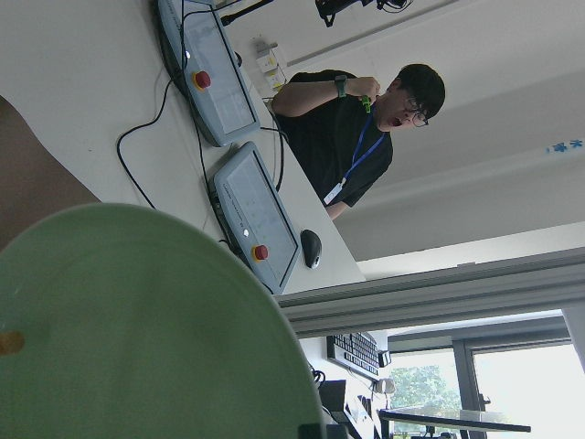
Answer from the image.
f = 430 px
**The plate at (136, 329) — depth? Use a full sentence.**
From the viewpoint of this photo, the plate at (136, 329) is 193 millimeters away.

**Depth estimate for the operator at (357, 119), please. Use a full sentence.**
In this image, the depth of the operator at (357, 119) is roughly 1541 millimeters.

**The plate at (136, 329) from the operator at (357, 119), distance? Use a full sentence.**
The real-world distance between the plate at (136, 329) and the operator at (357, 119) is approximately 1445 millimeters.

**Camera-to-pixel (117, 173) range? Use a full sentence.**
From the lens, pixel (117, 173) is about 602 millimeters away.

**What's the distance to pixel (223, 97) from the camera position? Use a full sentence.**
The depth of pixel (223, 97) is 884 millimeters.

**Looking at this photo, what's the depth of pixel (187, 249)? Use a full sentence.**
The depth of pixel (187, 249) is 190 millimeters.

